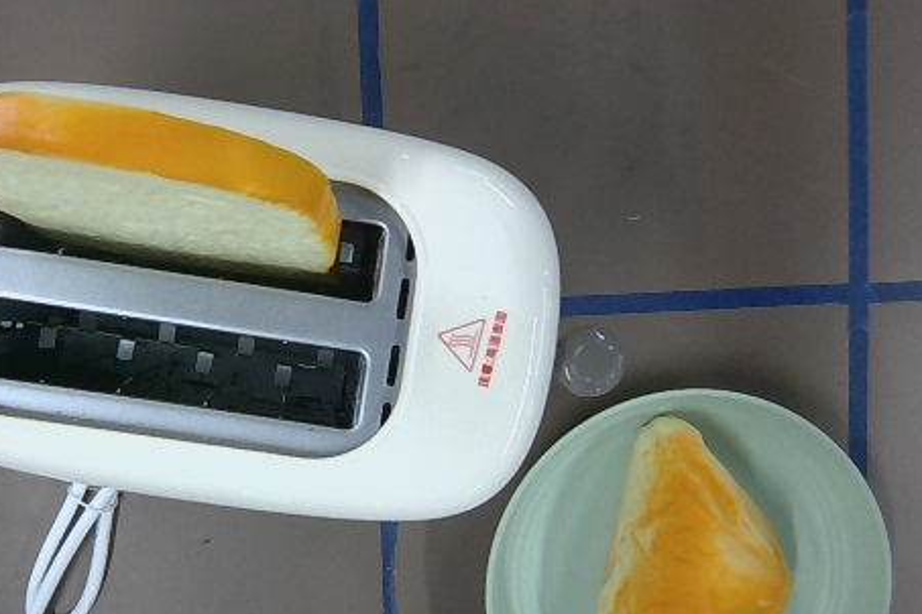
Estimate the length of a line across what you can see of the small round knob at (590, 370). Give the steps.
Physical span ≈ 2.5 cm
Opposite edges: (590, 326), (590, 397)
Apparent span = 397 − 326 = 71 px
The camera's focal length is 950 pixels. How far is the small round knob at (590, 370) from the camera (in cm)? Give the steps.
Depth = focal length × physical span / apparent span = 950 × 2.5 / 71 = 33.5 cm
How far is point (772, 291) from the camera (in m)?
0.473
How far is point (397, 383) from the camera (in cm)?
30.7
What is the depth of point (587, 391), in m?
0.327
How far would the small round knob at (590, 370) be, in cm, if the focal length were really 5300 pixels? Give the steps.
Depth = focal length × physical span / apparent span = 5300 × 2.5 / 71 = 186.6 cm
